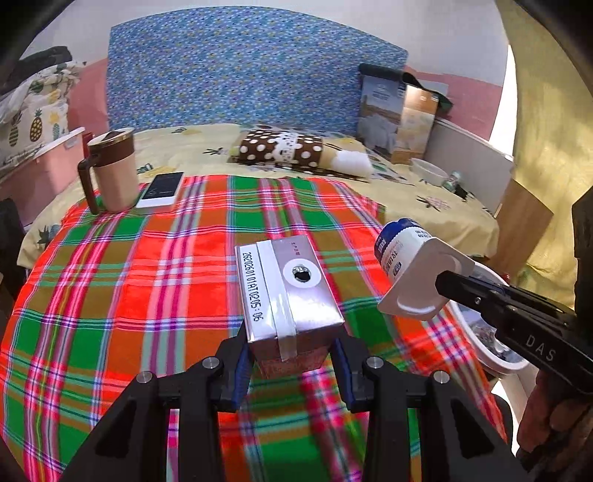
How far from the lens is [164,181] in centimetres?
36.9

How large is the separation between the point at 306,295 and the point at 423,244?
0.09 metres

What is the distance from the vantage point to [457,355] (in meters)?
0.20

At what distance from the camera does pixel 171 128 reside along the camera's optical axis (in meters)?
1.02

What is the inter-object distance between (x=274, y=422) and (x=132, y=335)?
150 millimetres

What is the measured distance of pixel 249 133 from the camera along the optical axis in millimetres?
769

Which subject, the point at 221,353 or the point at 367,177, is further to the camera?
the point at 367,177

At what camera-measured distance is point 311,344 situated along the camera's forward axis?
8.7 centimetres

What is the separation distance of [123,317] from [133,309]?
0.01 meters

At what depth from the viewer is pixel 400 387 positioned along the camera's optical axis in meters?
0.06

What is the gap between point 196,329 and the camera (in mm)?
190

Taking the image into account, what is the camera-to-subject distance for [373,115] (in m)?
1.13

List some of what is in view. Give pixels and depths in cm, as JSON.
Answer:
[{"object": "polka-dot pillow", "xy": [281, 148], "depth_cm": 70.1}, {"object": "plaid blanket", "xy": [148, 278], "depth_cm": 21.9}, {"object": "phone", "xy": [161, 189], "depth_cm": 34.6}, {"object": "cup", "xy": [411, 267], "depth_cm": 13.6}, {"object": "lidded mug", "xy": [111, 171], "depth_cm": 25.0}, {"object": "small drink carton", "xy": [288, 293], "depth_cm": 8.7}]

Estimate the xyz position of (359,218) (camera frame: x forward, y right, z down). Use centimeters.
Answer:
(36.5, 10.8, -6.8)

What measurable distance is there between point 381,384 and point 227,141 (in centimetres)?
109.7

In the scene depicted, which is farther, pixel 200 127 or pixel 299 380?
pixel 200 127

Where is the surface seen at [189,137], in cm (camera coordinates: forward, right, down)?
(92.5, -51.4, -60.2)

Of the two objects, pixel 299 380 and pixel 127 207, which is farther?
pixel 127 207
